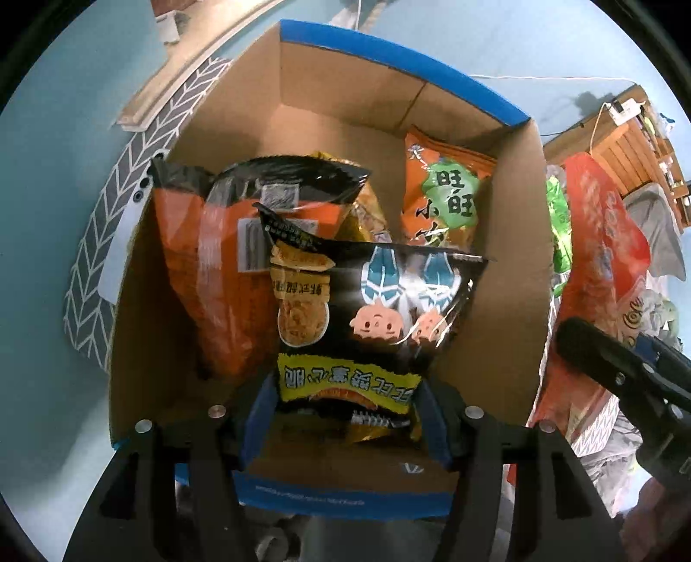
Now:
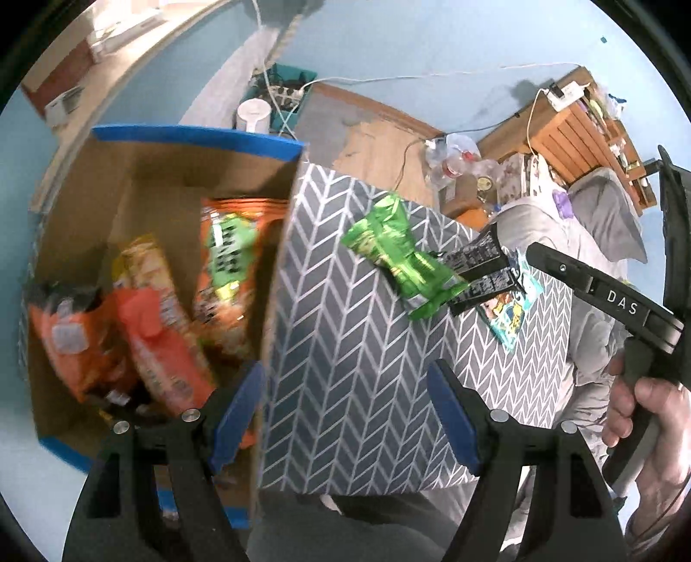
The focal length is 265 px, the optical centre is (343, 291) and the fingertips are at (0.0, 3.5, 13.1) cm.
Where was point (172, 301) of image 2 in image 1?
[388, 237]
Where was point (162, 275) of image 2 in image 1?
[373, 204]
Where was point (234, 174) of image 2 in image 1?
[443, 118]
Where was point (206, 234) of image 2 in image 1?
[418, 173]
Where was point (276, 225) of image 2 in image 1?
[487, 180]
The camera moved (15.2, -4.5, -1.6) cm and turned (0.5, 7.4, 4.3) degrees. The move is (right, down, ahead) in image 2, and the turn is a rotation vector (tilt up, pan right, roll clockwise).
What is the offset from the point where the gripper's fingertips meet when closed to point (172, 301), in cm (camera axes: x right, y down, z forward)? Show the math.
Match in image 1: (388, 237)
Lens distortion: too large to triangulate
Depth by eye ≈ 19.7 cm
Right of the camera ≈ -15.0 cm
Down from the camera ≈ 0.9 cm
Offset = (right, down, depth) − fingertips = (-15.0, 0.9, 19.7) − (0.0, 3.5, 13.1) = (-15.0, -2.6, 6.6) cm
Would the fingertips close on that exact spot? no
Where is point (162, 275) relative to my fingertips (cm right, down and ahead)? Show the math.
Match in image 1: (373, 204)
Lens distortion: too large to triangulate
Depth by eye ≈ 19.5 cm
Right of the camera ≈ -16.0 cm
Down from the camera ≈ -1.4 cm
Offset = (right, down, depth) − fingertips = (-16.0, -1.4, 19.5) − (0.0, 3.5, 13.1) = (-16.0, -4.9, 6.4) cm
Would the fingertips close on that exact spot? no
